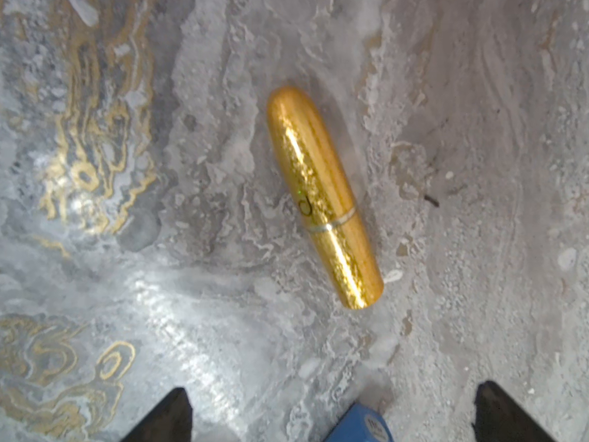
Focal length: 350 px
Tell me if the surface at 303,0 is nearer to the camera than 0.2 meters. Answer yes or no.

yes

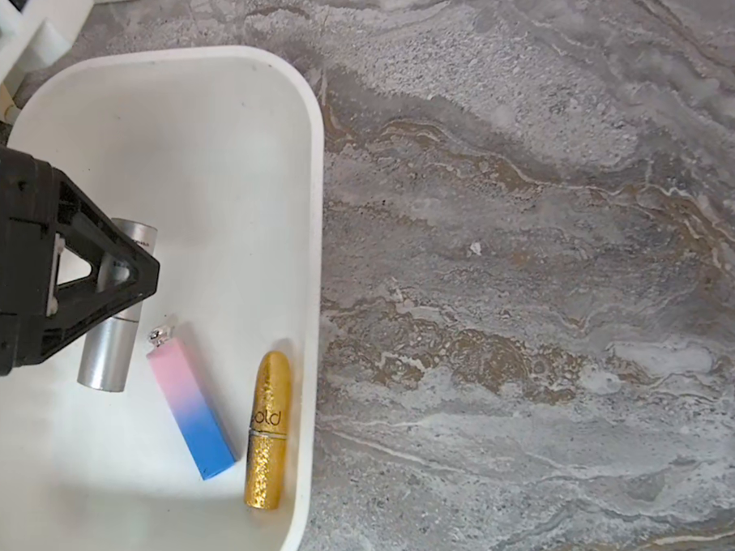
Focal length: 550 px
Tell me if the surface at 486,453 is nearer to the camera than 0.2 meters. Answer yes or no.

no

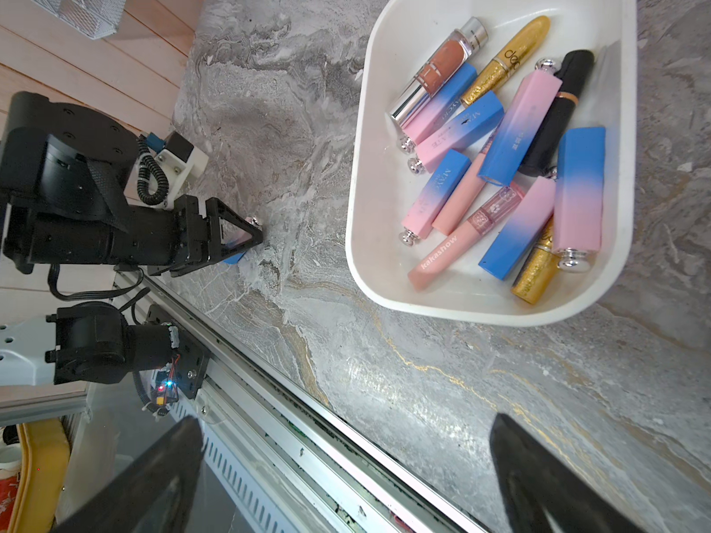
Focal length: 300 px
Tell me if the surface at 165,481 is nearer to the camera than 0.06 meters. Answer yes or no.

no

